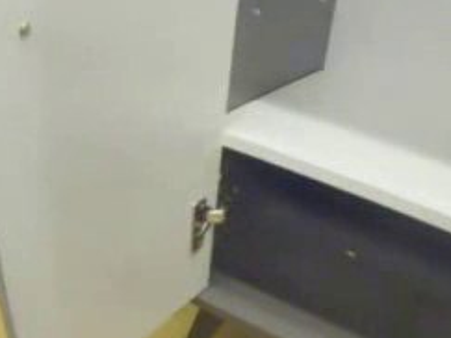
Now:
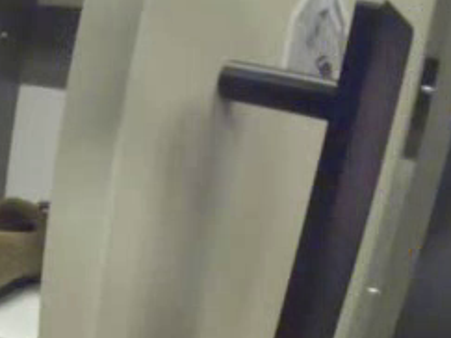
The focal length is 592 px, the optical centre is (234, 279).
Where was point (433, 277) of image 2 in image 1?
out of view
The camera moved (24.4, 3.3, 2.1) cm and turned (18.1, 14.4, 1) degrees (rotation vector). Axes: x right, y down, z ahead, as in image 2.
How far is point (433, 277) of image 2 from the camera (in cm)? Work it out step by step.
In image 1: out of view, so can't triangulate
Depth ≈ 88.3 cm
